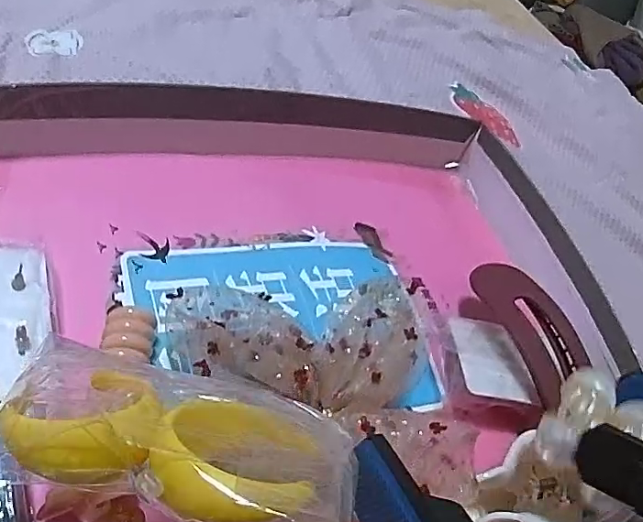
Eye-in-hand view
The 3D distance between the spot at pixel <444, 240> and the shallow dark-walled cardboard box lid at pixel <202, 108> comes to 0.142 m.
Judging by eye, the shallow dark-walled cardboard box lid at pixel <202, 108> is 0.256 m from the camera.
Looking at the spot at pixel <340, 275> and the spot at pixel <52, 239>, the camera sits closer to the spot at pixel <52, 239>.
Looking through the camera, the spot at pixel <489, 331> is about 0.241 m away.
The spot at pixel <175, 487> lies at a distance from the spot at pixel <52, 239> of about 0.147 m.
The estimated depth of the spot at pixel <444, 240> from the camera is 0.300 m.
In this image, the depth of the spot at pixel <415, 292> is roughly 0.260 m.
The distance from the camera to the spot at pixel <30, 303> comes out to 0.171 m.
